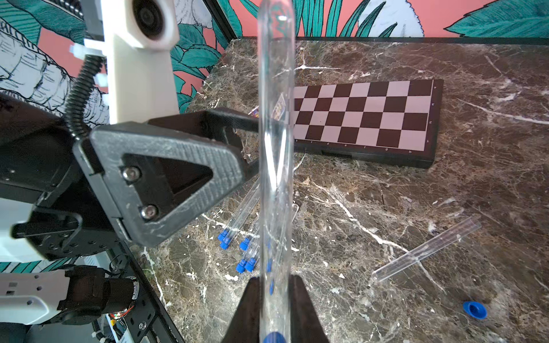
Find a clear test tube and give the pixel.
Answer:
[276, 149]

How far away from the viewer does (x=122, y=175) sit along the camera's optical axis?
0.098m

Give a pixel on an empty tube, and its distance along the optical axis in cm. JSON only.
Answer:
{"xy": [425, 249], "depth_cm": 27.1}

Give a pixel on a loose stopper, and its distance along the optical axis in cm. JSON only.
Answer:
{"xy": [474, 309], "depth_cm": 22.3}

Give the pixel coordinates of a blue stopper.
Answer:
[273, 338]

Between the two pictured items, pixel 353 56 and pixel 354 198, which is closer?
pixel 354 198

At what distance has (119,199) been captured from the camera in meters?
0.103

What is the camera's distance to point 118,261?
0.494 meters

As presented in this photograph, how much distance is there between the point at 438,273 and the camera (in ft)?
0.840

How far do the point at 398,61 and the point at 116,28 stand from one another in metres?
0.474

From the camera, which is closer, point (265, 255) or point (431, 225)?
point (265, 255)

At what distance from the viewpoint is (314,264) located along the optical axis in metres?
0.321

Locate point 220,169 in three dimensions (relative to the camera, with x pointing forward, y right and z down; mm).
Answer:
(86, -23, -3)

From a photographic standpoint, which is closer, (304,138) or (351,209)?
(351,209)

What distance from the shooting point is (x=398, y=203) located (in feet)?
0.998

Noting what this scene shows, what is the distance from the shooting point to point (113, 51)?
0.106m

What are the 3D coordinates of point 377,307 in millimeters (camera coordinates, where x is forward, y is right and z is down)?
(269, 149, 171)

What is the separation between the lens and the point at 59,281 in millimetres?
321

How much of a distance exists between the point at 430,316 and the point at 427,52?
42.8cm

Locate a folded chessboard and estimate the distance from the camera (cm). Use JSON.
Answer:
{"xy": [365, 115], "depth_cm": 34.9}

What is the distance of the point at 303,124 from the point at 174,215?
341 mm

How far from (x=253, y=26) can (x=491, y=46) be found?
23.58 inches
